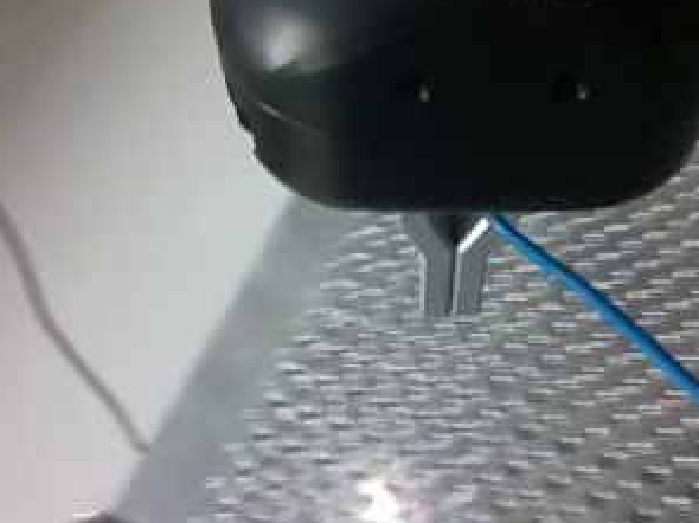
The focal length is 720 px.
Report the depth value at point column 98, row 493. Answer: 0.398 m.
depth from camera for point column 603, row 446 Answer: 0.334 m.
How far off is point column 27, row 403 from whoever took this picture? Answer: 0.448 m.
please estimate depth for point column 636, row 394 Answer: 0.342 m.
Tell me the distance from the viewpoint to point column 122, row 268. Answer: 0.489 m.
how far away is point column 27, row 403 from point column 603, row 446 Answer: 0.334 m.
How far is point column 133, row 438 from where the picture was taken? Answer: 0.411 m.
